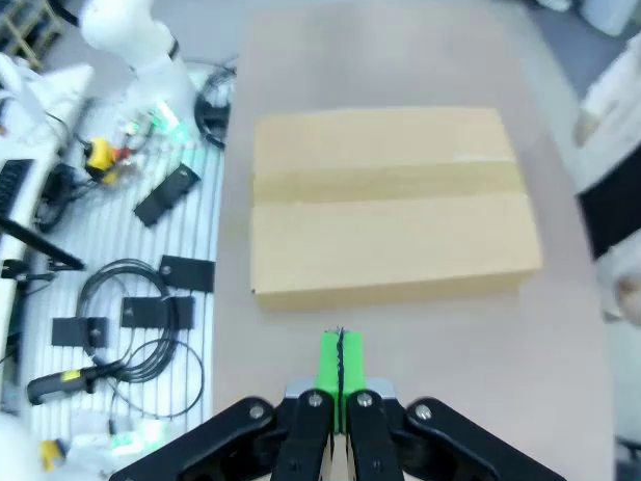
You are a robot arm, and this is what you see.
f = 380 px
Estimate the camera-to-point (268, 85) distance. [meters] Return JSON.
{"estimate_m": 0.652}
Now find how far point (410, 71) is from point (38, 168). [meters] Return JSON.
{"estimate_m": 0.868}
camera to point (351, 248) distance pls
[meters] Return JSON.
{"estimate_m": 0.417}
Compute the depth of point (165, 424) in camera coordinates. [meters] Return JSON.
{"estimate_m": 0.568}
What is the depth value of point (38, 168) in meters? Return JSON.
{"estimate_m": 0.718}
